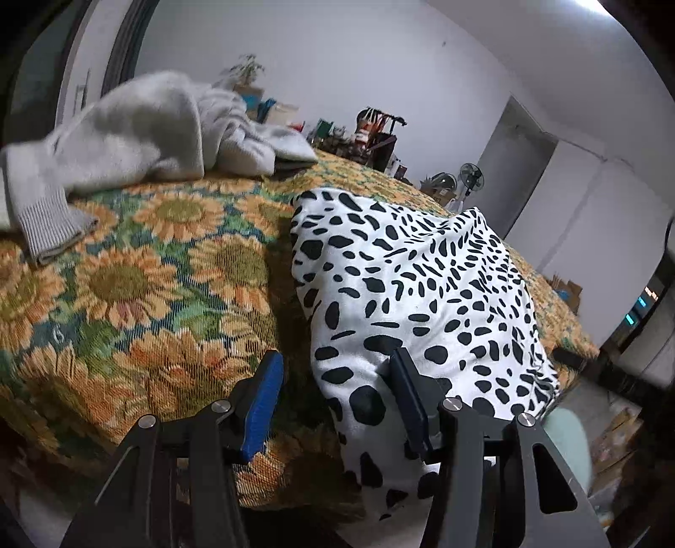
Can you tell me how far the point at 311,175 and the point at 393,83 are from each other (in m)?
2.537

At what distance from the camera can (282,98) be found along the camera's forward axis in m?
1.819

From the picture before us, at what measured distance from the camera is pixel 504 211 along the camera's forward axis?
11.228 feet

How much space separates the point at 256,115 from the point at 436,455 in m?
2.337

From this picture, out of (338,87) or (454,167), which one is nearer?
(338,87)

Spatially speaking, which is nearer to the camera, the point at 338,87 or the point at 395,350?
the point at 395,350

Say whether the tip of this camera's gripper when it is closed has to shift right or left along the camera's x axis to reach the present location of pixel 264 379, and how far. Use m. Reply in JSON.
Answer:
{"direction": "left", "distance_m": 0.026}

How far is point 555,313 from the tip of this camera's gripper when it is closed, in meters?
0.496

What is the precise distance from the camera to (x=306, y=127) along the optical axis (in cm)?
205.4

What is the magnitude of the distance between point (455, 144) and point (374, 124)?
156.2 cm

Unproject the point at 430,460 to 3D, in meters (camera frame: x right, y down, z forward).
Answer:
(0.030, 0.054, 0.065)

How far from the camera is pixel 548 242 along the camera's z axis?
8.805 ft

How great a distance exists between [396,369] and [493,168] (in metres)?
4.004

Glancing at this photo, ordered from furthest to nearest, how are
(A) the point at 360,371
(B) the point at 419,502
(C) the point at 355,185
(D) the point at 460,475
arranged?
(C) the point at 355,185 → (A) the point at 360,371 → (B) the point at 419,502 → (D) the point at 460,475

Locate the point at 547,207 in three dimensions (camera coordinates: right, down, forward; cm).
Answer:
(308.9, -116.6, 266.0)

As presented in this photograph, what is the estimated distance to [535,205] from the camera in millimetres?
2836

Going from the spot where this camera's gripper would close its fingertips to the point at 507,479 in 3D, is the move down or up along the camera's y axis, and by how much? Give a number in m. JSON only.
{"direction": "down", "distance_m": 0.026}

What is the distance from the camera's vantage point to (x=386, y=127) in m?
1.773

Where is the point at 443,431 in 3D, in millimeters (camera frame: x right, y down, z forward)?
(35, 46, 69)

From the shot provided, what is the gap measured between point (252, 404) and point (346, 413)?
3.8 centimetres

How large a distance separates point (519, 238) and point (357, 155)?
291.9 cm

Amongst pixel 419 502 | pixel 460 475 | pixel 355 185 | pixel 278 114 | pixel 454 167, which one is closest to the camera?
pixel 460 475

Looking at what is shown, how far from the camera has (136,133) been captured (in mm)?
180

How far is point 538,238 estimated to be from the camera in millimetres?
2824

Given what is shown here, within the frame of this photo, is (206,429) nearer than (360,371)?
Yes

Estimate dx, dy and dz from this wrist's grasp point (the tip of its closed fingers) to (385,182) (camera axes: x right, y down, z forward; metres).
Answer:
(0.102, -0.244, 0.348)

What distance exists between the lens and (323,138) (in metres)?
1.999
